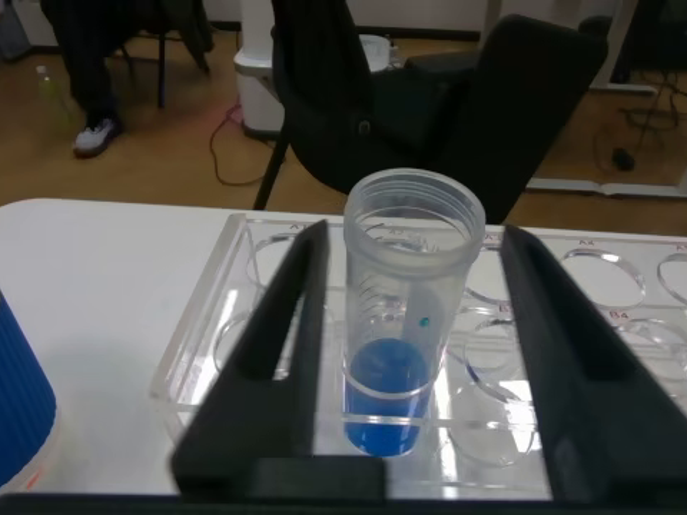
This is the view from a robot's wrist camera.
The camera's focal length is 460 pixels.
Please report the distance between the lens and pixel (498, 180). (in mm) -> around 764 mm
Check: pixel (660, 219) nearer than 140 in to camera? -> yes
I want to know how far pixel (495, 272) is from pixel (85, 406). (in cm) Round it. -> around 20 cm
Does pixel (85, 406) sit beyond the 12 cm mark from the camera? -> yes
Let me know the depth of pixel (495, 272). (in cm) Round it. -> around 25 cm
